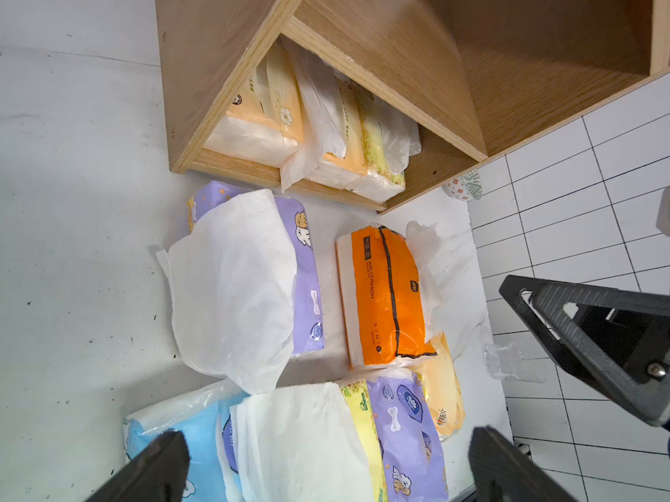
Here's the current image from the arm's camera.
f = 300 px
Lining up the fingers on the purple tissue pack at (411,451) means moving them ten centimetres to the right and twenty-one centimetres down.
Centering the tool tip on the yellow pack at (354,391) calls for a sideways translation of four centimetres to the right.
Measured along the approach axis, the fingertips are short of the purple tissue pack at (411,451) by fourteen centimetres.
